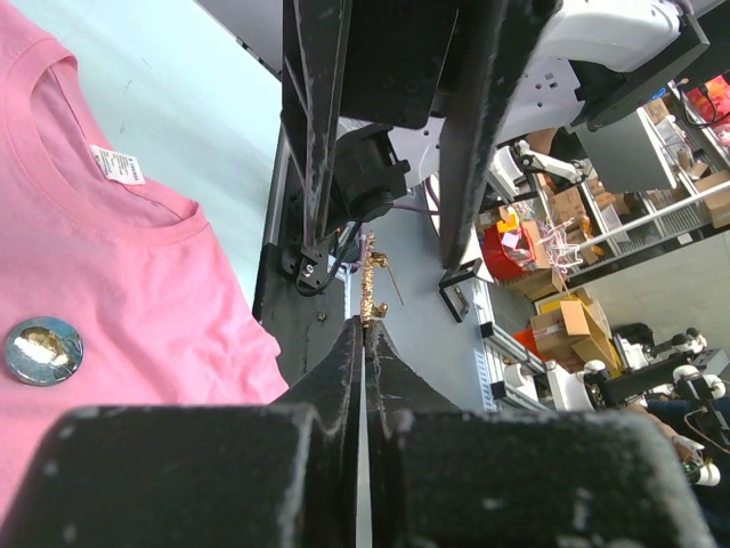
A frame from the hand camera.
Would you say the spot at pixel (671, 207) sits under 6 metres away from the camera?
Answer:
Yes
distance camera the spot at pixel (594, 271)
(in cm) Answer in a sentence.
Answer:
Seen from the camera, the spot at pixel (594, 271) lies at a depth of 425.5 centimetres.
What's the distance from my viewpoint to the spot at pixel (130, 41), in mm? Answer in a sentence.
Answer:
The spot at pixel (130, 41) has a depth from the camera of 447 millimetres.
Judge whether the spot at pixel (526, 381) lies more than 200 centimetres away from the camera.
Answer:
No
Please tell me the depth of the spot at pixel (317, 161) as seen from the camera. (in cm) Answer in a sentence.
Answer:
The camera sees the spot at pixel (317, 161) at a depth of 13.4 centimetres.
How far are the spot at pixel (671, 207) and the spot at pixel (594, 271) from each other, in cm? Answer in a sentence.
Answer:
Measured in 3D, the distance from the spot at pixel (671, 207) to the spot at pixel (594, 271) is 83.0 centimetres.
